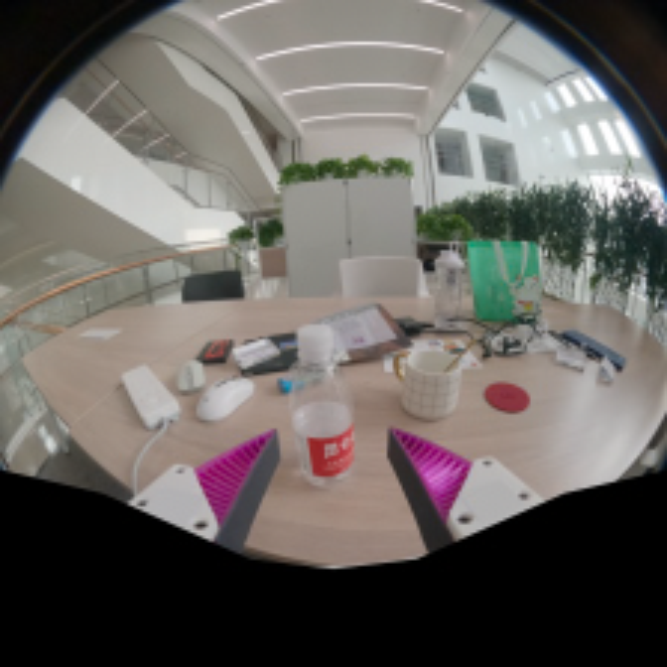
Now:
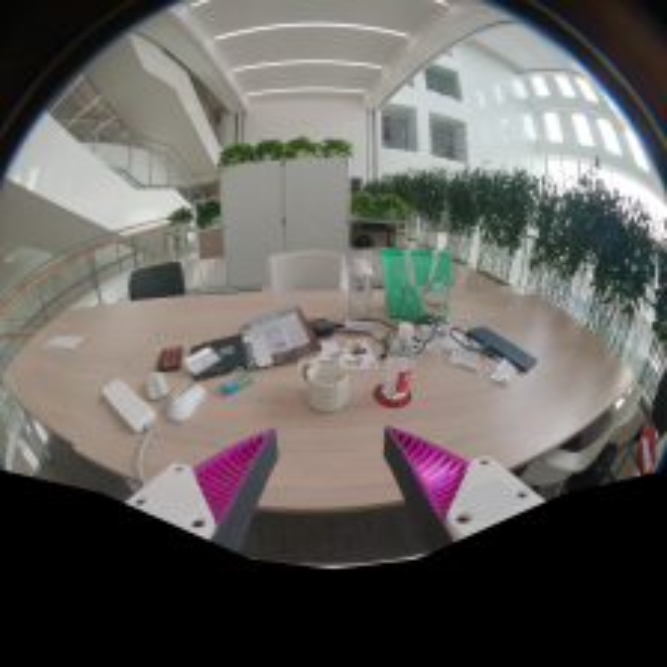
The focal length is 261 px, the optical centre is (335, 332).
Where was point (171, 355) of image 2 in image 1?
[217, 347]
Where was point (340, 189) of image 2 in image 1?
[405, 208]
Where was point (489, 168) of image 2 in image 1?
[545, 183]
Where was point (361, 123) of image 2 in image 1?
[416, 150]
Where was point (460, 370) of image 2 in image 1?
[567, 370]
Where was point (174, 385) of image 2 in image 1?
[213, 377]
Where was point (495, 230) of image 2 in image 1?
[557, 248]
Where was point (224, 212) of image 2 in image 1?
[287, 231]
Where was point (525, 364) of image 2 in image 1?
[620, 363]
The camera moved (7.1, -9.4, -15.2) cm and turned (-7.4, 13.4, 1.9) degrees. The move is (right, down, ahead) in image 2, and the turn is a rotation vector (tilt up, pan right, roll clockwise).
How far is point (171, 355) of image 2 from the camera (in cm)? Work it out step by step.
In image 1: (217, 347)
Lens distortion: too large to triangulate
Depth by eye ≈ 67.3 cm
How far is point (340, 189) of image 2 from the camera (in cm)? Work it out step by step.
In image 1: (405, 208)
Lens distortion: too large to triangulate
Depth by eye ≈ 276.0 cm
